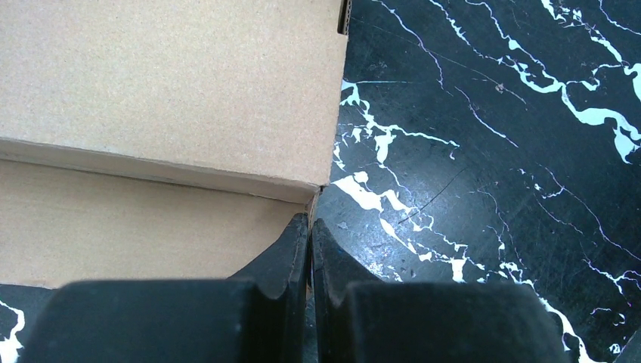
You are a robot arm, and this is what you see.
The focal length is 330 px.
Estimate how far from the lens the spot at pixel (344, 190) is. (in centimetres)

Roughly 18.9 cm from the viewpoint.

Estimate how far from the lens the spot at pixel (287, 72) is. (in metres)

Somewhere near 0.126 m.

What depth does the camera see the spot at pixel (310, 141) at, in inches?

4.8 in from the camera.

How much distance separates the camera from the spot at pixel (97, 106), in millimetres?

That's 117 mm.

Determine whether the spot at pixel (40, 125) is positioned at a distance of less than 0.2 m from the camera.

Yes

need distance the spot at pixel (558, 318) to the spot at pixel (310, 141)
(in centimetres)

About 19.0 cm.

